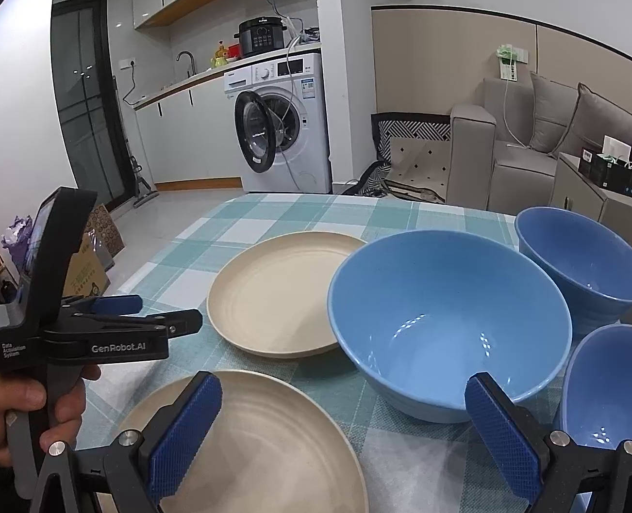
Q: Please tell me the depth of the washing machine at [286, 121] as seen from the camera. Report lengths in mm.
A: around 1550 mm
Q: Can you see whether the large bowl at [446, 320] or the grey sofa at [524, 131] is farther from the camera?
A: the grey sofa
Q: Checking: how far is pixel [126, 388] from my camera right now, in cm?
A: around 24.3 cm
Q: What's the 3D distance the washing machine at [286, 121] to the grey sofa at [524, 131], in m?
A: around 1.374 m
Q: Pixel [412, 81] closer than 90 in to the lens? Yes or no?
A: yes
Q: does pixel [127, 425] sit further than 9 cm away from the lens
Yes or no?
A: yes
